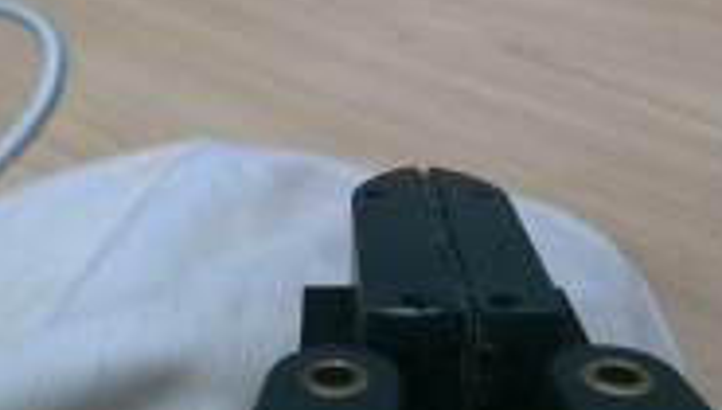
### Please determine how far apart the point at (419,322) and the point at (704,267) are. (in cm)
15.9 cm

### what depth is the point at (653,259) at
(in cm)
22.3 cm

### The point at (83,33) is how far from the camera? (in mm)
331 mm

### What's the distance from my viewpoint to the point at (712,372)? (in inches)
7.9 in

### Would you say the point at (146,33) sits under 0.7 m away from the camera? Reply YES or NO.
YES

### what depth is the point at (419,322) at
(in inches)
3.3 in

